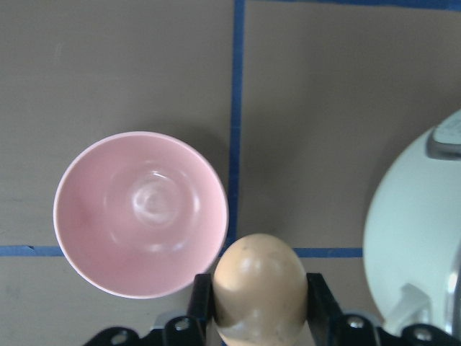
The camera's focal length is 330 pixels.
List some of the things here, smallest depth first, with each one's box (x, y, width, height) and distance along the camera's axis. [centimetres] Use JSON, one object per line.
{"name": "white electric kettle", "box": [364, 110, 97, 228], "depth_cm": 24.6}
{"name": "pink bowl", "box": [53, 132, 175, 166], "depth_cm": 30.0}

